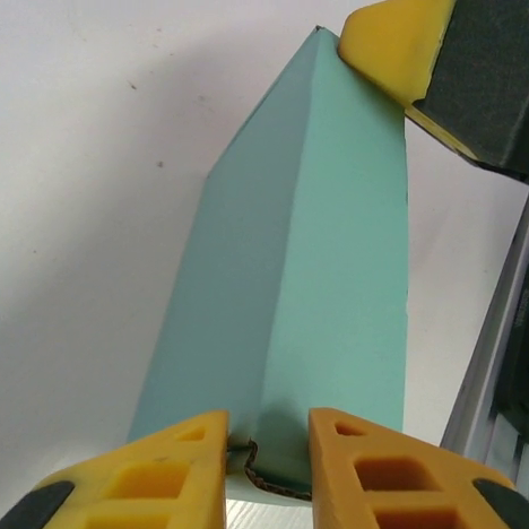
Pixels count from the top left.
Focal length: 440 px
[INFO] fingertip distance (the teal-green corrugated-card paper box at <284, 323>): 2.4 centimetres
